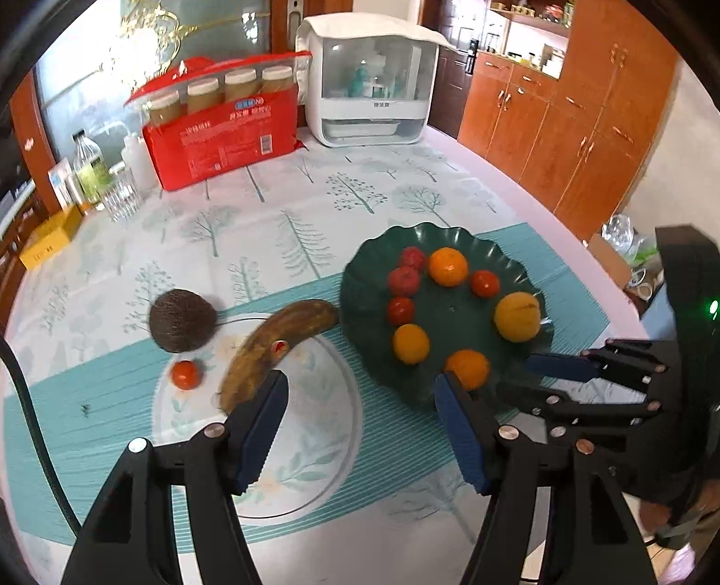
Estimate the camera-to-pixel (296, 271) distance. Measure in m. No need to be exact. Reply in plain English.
Maybe 0.32 m.

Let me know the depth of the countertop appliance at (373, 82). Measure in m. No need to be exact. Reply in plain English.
Depth: 0.44 m.

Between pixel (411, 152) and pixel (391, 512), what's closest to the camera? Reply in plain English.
Closer: pixel (391, 512)

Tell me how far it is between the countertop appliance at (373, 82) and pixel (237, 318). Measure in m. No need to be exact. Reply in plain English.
I'd say 0.50 m.

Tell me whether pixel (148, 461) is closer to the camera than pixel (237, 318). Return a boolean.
True

